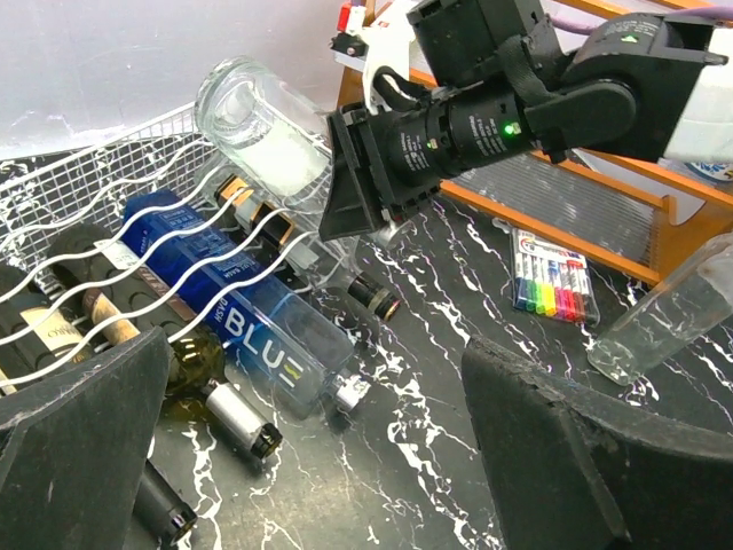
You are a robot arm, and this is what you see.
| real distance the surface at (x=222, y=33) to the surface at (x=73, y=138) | 24.7cm |
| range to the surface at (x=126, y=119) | 66.3cm |
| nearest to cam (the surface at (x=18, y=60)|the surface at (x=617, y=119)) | The surface at (x=617, y=119) |
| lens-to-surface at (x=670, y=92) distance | 27.3cm |
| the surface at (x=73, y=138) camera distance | 63.9cm |
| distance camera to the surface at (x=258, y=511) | 42.1cm |
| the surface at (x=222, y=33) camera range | 64.4cm |
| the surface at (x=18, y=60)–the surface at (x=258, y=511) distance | 57.0cm |
